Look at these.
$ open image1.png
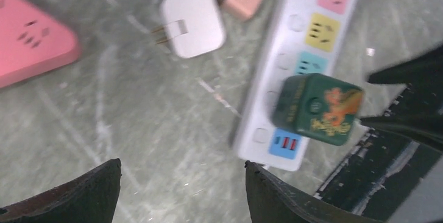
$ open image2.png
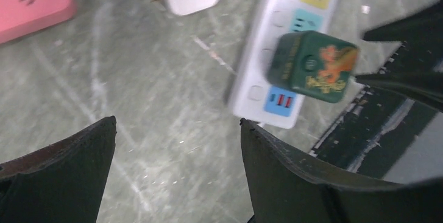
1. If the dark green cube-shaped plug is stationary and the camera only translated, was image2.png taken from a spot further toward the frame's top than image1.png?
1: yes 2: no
2: no
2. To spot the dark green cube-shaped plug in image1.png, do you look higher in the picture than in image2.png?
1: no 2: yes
1: no
